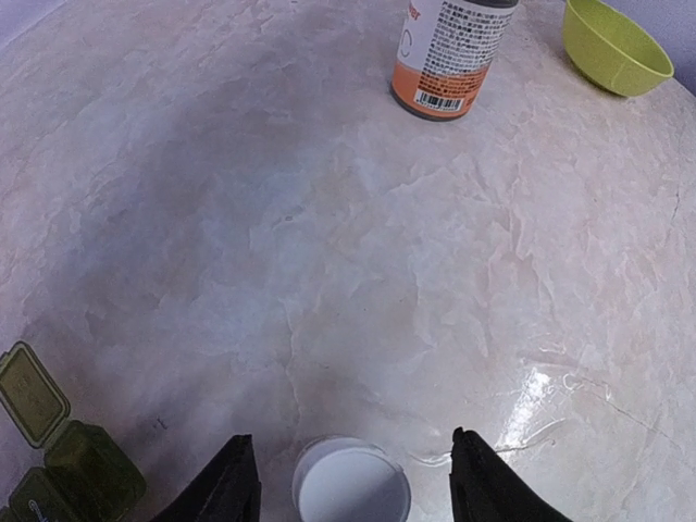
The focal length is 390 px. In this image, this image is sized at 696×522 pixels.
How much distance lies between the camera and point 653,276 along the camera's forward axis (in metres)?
0.188

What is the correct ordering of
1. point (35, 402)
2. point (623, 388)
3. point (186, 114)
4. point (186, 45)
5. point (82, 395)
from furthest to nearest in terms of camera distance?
point (186, 45), point (186, 114), point (623, 388), point (82, 395), point (35, 402)

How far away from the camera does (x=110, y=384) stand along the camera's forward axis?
0.139 meters

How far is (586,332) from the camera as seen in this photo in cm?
16.9

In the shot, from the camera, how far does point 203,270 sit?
0.541ft

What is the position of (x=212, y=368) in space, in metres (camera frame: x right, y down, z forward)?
(-0.056, 0.044, 0.148)

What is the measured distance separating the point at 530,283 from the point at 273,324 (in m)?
0.124

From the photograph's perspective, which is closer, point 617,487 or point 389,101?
point 617,487

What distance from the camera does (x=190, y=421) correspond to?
5.42 inches

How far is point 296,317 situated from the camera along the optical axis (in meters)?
0.160

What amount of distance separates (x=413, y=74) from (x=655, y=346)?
208 mm

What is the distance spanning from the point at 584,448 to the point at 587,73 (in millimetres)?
283

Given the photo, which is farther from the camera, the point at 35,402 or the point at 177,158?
the point at 177,158

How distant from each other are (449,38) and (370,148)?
2.86 inches

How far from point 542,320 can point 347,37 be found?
22.6 cm

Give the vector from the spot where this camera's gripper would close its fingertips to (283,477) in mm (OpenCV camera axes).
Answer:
(-27, 34, 38)

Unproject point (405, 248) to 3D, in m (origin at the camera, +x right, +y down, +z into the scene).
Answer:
(0.026, -0.006, 0.179)

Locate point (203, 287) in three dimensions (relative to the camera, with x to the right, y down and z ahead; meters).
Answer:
(-0.064, 0.011, 0.162)

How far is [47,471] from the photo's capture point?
100 mm

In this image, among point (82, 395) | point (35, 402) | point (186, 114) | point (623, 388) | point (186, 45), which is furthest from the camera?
point (186, 45)

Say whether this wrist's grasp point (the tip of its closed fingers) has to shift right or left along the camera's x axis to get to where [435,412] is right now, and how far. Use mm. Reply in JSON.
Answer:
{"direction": "right", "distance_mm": 34}

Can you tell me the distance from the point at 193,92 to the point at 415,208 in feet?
0.506

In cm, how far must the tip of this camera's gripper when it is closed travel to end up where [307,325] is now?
7.2

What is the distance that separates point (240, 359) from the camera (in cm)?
15.1

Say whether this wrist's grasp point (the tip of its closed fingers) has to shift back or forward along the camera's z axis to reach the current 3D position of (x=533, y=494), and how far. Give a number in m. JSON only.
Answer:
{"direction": "back", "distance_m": 0.035}

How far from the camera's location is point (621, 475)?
5.44 inches

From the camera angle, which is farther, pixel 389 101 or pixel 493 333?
pixel 389 101
